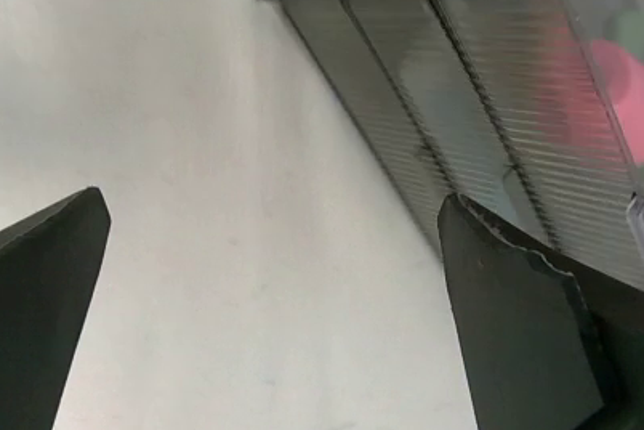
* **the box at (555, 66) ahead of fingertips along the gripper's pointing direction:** 2.4 inches
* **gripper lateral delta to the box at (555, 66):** right by 3.4 inches
